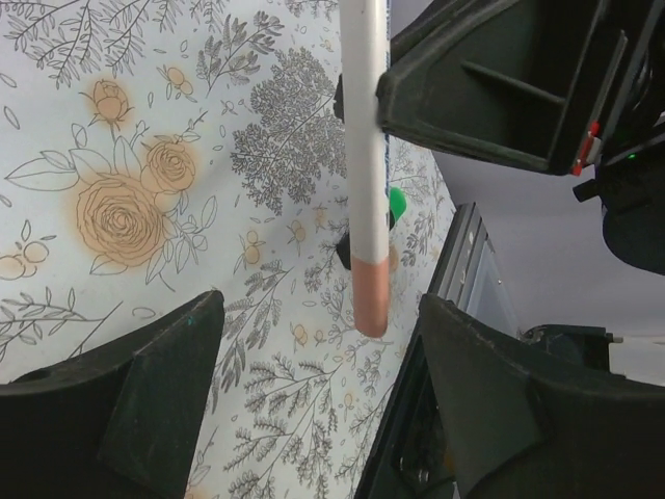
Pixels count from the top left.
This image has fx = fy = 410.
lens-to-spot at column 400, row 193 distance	37.5 centimetres
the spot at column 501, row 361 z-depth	8.4 centimetres
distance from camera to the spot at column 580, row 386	6.6 centimetres
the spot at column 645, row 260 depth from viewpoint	21.8 centimetres
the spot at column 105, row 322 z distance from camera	17.1 centimetres
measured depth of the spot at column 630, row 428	4.8 centimetres
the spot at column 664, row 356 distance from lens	29.5 centimetres
